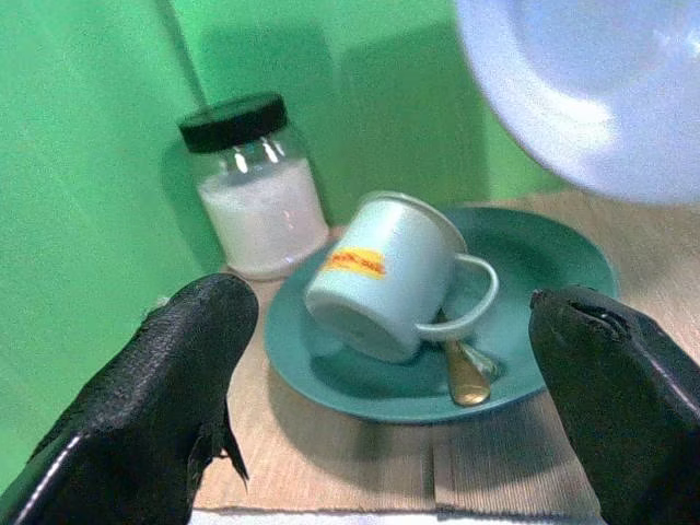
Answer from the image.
> What is the direct line distance between the jar at (254, 184) and point (483, 307) (cm)?
20.9 centimetres
> Tell me how far into the scene the jar at (254, 184) sits, measured from the camera. [cm]
35.7 centimetres
> Need depth of point (396, 286) from the camera. [cm]
23.1 centimetres
> In this picture, how far from the camera is point (671, 497) (cm)?
6.3 centimetres
